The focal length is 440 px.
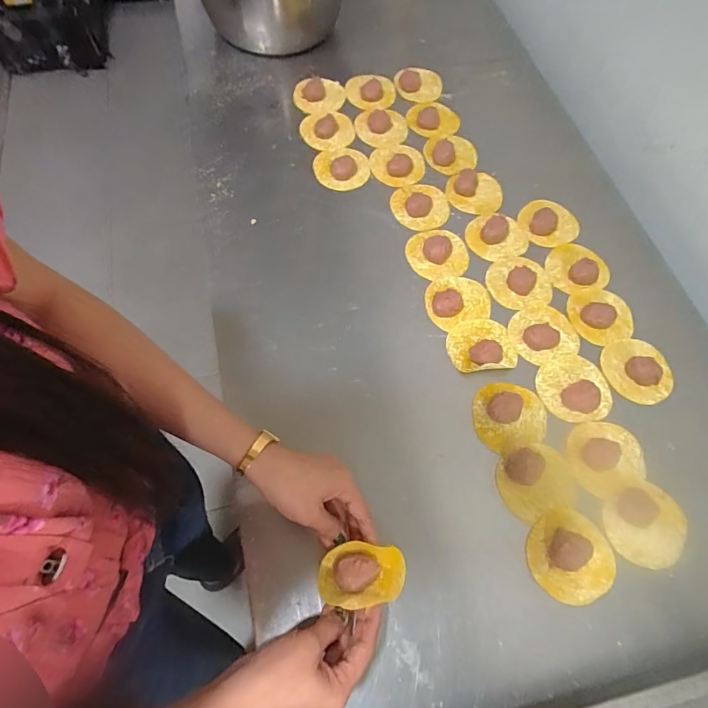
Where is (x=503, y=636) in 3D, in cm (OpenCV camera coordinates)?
(13.8, 26.1, 40.8)

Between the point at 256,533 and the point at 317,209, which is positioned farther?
the point at 317,209

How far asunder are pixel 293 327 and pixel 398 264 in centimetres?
16.6

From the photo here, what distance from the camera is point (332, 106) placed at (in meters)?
0.707

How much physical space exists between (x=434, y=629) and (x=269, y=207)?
1.806 feet

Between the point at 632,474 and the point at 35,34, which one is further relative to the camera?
the point at 35,34

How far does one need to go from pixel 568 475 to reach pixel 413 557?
0.189m

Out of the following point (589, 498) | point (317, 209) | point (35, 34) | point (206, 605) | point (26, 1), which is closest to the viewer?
point (589, 498)

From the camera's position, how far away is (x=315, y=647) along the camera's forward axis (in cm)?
33.7

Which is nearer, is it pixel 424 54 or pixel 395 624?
pixel 395 624

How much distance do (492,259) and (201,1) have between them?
654 mm

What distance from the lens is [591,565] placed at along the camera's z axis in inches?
17.06

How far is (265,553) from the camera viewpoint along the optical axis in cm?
43.5

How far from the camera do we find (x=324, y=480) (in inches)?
15.35

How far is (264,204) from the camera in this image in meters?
0.630

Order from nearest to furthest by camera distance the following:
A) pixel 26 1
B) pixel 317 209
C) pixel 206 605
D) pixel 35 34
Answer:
pixel 317 209 → pixel 206 605 → pixel 26 1 → pixel 35 34

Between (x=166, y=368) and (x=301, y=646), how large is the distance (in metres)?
0.241

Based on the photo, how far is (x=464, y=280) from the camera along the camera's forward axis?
0.572 meters

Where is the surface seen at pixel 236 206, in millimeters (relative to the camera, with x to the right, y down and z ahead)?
(-167, -209, 627)

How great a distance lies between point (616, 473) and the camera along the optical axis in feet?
1.558

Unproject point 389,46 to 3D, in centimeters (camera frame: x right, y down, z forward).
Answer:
(6.9, -59.7, 85.5)

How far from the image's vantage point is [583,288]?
0.570 meters

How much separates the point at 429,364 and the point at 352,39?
72.2 cm
